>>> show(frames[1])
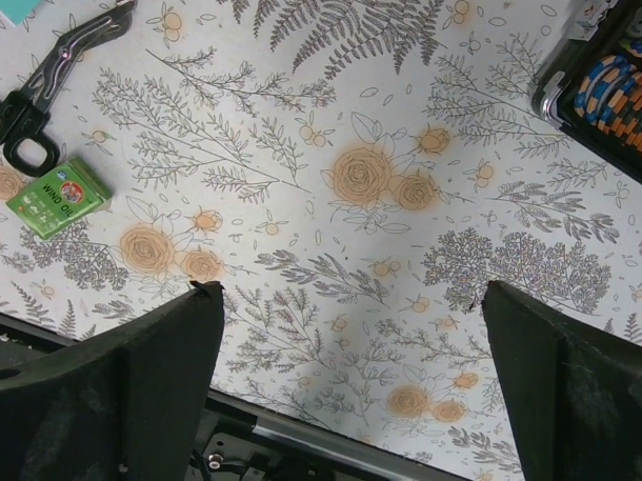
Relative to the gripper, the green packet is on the left.
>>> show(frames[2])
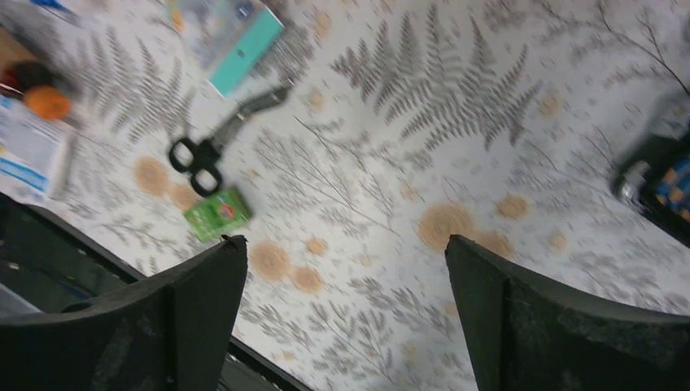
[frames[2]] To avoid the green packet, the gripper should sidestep right.
